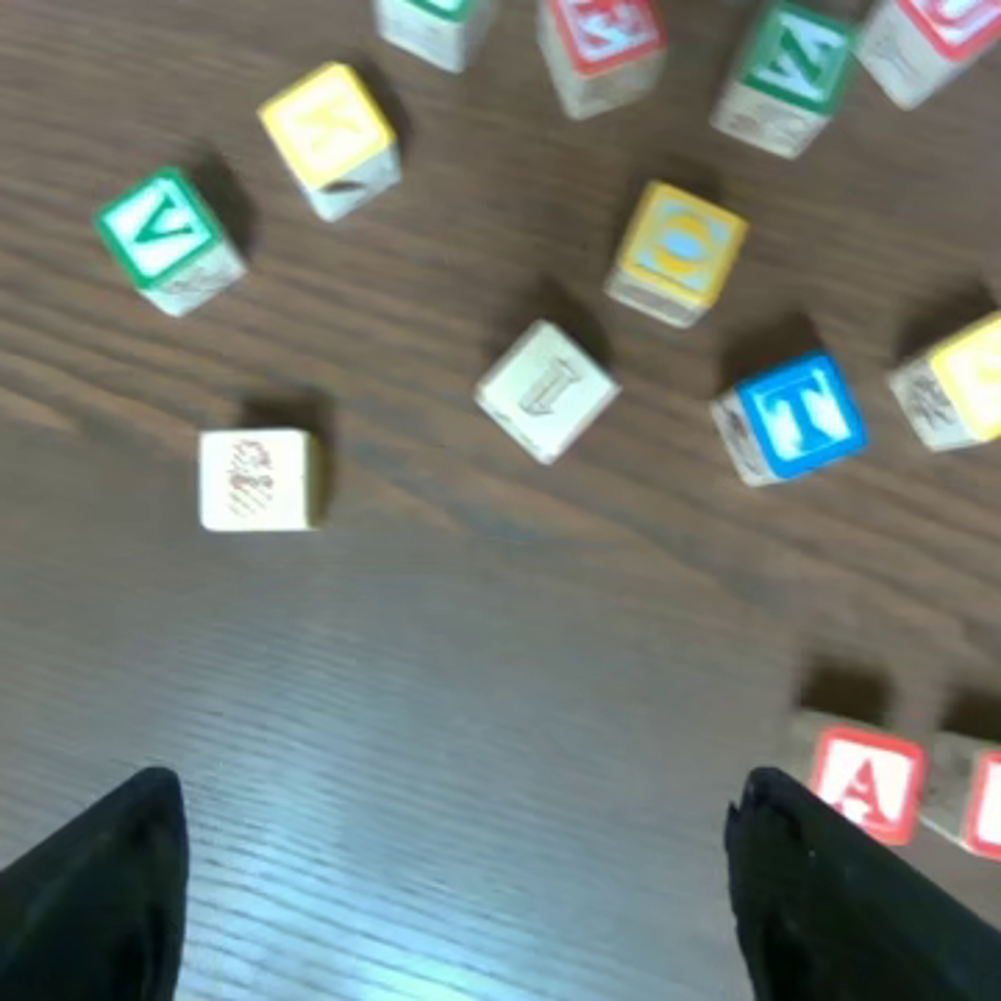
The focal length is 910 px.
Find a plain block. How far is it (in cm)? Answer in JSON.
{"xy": [546, 390], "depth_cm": 27.0}
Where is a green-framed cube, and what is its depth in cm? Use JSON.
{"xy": [162, 234], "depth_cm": 27.5}
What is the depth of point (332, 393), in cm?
30.2
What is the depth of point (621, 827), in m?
0.294
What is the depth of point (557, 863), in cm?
29.4
